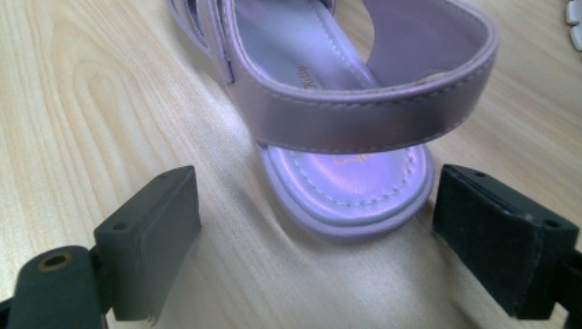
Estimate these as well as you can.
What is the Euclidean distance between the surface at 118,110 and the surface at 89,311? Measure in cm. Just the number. 10.0
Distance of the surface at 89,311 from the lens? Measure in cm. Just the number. 4.7
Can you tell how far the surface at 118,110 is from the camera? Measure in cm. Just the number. 12.6
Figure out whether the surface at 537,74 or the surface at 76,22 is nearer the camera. surface at 537,74
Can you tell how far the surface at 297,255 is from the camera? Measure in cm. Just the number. 9.5
